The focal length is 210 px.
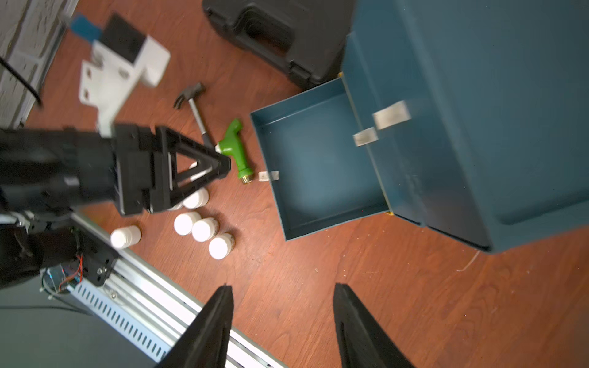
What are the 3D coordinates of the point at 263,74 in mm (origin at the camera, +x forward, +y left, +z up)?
(362, 40, 176)

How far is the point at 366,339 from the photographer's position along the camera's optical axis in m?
0.070

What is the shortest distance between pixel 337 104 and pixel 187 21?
1.038 feet

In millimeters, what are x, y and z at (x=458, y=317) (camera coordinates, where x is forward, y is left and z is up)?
(315, -264, -194)

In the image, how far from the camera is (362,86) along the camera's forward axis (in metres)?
0.217

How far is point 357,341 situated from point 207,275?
0.354 meters

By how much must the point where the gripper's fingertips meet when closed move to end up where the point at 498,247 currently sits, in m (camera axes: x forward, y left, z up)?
(0.017, -0.115, 0.017)

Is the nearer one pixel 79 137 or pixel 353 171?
pixel 79 137

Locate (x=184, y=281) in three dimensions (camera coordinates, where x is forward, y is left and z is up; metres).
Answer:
(0.377, 0.186, -0.169)

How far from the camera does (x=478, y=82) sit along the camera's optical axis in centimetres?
11.7

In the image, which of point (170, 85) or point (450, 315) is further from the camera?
point (170, 85)

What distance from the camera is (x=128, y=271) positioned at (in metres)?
0.392

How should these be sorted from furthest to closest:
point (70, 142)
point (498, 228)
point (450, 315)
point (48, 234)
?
point (48, 234)
point (450, 315)
point (70, 142)
point (498, 228)

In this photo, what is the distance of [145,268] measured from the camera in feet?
1.273

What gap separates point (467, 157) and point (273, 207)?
0.906 feet

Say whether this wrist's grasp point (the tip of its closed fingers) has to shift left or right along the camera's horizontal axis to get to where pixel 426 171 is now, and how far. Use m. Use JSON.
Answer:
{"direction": "right", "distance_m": 0.102}

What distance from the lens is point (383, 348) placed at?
6.3 centimetres

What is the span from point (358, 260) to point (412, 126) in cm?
24.5

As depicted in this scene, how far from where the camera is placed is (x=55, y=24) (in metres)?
0.423

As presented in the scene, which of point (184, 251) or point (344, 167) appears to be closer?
point (344, 167)

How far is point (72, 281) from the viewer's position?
0.395 meters

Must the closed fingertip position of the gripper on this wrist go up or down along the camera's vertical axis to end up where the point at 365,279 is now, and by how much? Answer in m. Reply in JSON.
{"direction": "down", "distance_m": 0.097}

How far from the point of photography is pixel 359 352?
0.247 ft

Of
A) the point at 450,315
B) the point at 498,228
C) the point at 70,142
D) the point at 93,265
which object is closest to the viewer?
the point at 498,228

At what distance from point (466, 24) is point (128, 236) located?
1.596 ft

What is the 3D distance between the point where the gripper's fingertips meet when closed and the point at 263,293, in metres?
0.295

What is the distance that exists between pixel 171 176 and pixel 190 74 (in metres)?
0.266
